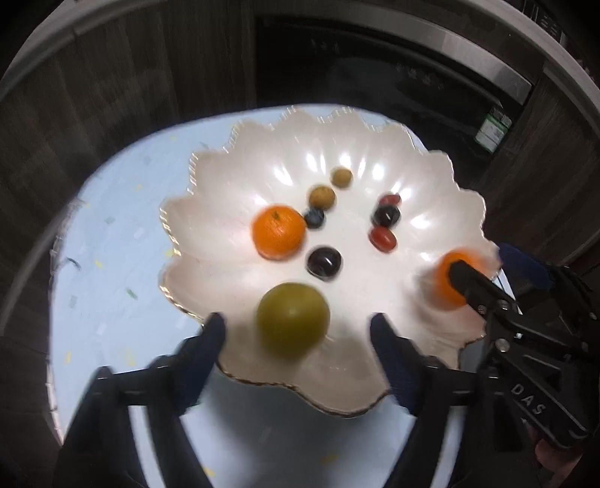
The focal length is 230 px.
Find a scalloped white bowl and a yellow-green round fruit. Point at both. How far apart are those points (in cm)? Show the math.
Scalloped white bowl: at (267, 165), depth ≈ 23.3 cm
Yellow-green round fruit: at (292, 312), depth ≈ 12.7 cm
Gap in the image plane ≈ 13.2 cm
Depth gap = 23.3 - 12.7 = 10.6 cm
Straight-line distance = √(gap in the image plane² + depth gap²) = √(13.2² + 10.6²) = 16.9 cm
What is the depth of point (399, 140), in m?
0.223
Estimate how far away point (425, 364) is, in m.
0.069
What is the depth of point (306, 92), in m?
0.454
